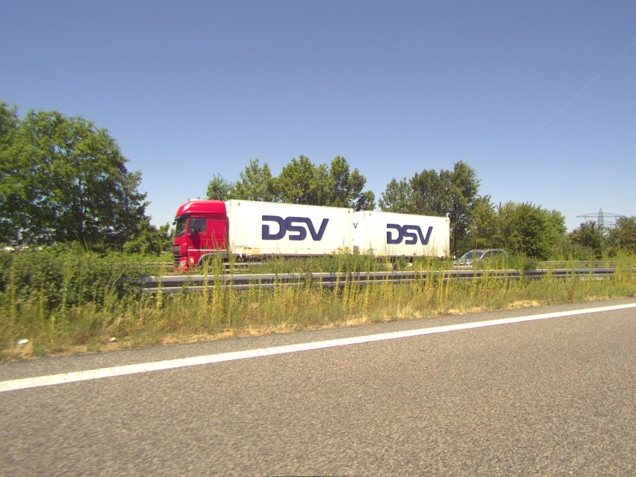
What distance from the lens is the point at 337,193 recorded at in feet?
118

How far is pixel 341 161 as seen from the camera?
3521cm

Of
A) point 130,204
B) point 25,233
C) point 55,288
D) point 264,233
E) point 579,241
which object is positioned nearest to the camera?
point 55,288

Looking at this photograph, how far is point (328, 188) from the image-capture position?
121ft

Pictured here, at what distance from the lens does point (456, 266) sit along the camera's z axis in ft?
37.5

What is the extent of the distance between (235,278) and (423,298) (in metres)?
4.50

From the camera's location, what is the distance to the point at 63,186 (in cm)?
2515

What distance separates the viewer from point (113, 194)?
27660mm

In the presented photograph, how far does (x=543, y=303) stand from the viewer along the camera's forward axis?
10213 millimetres

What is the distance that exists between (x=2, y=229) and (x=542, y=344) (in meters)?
28.7

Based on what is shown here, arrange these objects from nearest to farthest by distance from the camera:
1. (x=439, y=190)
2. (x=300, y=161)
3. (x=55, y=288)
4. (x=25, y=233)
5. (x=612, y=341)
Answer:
1. (x=55, y=288)
2. (x=612, y=341)
3. (x=25, y=233)
4. (x=300, y=161)
5. (x=439, y=190)

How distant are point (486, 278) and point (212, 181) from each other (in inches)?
1003

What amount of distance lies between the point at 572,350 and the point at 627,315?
4.22 meters

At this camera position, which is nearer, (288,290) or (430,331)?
(430,331)

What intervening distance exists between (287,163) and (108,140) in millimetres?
14043

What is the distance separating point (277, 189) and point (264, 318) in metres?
29.2

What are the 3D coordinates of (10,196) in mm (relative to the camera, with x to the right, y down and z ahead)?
(-20129, -2668, 25087)

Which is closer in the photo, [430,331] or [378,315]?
[430,331]

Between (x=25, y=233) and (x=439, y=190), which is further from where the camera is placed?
(x=439, y=190)

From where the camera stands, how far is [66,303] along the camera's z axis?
19.0 ft

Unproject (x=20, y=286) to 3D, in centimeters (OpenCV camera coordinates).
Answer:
(-443, 69, 571)

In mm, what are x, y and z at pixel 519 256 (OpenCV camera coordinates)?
(6303, 530, 12401)

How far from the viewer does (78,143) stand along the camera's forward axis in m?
24.1
